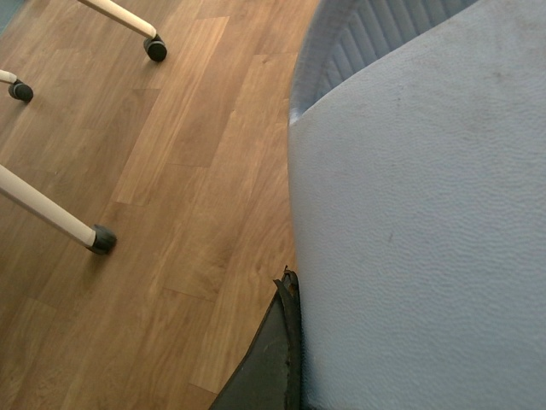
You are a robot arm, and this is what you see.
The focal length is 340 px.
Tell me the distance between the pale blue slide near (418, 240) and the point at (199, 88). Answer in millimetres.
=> 834 mm
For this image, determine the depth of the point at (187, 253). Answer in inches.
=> 25.0 in
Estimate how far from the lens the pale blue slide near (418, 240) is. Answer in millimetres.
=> 64 mm
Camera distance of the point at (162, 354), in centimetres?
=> 57.2 cm
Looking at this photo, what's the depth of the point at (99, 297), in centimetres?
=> 66.9 cm
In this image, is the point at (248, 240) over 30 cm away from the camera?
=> Yep
